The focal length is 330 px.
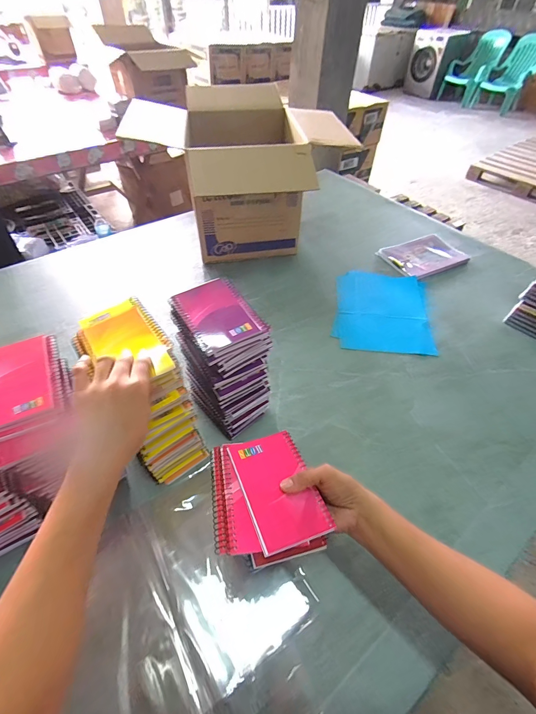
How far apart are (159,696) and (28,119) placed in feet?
9.419

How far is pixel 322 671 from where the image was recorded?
40.9 centimetres

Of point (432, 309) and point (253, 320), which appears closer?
point (253, 320)

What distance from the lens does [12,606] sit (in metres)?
0.234

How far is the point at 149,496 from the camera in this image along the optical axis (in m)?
0.560

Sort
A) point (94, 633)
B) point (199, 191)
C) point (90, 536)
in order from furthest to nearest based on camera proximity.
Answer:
1. point (199, 191)
2. point (94, 633)
3. point (90, 536)

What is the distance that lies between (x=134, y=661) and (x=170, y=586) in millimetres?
85

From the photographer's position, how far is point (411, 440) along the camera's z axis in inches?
23.86

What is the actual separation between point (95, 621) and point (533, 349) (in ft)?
3.173

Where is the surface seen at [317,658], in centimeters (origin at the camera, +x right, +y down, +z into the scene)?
(6.3, 38.3, 41.5)

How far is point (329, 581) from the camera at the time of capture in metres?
0.457

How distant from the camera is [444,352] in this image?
740 mm

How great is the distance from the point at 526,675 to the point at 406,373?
0.475 m

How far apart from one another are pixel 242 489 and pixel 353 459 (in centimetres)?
28.4

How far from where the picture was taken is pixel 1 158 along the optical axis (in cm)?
164.4

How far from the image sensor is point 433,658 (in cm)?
41.1

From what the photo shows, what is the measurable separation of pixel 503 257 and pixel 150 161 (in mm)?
2078

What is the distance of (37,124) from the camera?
2029mm

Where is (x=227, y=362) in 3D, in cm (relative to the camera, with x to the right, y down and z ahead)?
(-5.4, 0.7, 43.9)

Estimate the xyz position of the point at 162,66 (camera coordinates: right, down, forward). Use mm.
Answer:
(-553, -1518, 1706)

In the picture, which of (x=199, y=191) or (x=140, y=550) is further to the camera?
(x=199, y=191)

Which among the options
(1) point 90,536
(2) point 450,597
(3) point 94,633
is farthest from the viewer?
(3) point 94,633

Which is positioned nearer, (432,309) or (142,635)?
(142,635)
